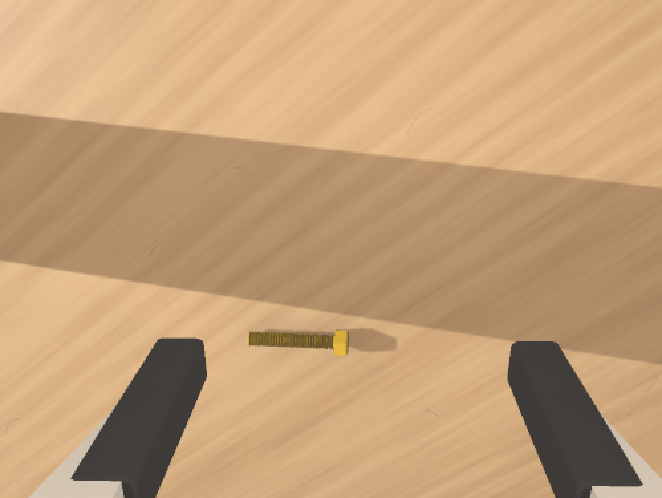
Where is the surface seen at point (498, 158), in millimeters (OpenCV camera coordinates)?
(50, -27, 156)

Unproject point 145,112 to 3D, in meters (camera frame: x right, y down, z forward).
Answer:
(-0.056, -0.042, 0.163)

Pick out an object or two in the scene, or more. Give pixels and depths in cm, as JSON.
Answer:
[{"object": "bolt", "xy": [301, 340], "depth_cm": 18.2}]

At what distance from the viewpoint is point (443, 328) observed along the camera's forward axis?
18.0 cm

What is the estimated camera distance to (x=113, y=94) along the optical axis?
0.162 meters

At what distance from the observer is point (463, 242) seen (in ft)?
0.548

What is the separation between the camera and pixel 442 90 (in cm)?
15.0

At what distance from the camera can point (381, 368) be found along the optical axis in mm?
189

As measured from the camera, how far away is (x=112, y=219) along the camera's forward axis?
17.8 cm

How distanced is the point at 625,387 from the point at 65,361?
0.646 feet

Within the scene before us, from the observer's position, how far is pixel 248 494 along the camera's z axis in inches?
8.58

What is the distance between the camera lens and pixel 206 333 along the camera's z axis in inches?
7.53
